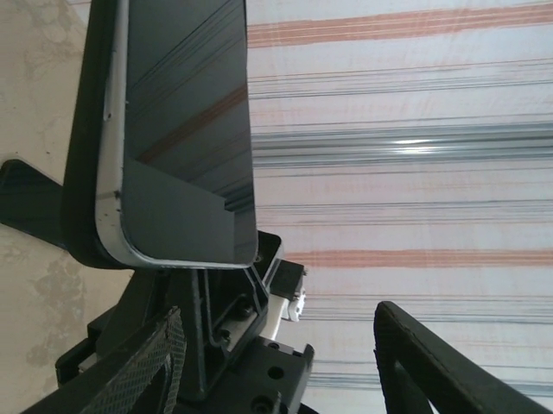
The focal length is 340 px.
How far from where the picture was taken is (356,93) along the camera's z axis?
0.632 metres

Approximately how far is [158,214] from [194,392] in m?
0.070

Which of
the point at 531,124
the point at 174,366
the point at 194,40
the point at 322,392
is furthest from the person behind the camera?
the point at 531,124

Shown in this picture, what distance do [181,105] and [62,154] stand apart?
442mm

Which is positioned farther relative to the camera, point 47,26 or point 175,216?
point 47,26

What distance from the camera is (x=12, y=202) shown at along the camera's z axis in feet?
1.222

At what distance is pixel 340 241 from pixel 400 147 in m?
0.251

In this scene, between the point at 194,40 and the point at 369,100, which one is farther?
the point at 369,100

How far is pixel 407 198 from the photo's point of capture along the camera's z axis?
2.363 ft

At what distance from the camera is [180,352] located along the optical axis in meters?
0.093

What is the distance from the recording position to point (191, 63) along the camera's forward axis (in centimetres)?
11.0

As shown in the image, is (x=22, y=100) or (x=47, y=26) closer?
(x=22, y=100)

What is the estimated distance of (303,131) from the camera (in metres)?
0.747

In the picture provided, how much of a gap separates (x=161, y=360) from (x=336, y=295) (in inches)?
24.29

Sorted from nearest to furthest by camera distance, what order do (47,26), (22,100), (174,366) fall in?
1. (174,366)
2. (22,100)
3. (47,26)

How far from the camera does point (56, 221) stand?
1.416 feet

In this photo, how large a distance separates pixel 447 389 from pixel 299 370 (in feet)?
0.321

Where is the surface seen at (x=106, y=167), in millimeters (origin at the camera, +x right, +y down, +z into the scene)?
(-39, -9, 78)

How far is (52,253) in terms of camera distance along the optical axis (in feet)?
1.432

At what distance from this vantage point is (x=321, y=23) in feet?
1.640

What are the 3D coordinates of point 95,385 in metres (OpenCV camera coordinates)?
(-0.032, 0.032, 0.060)

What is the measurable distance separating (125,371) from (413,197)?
73.4 cm

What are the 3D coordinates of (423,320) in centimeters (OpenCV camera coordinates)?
(28.2, 21.7, 62.6)
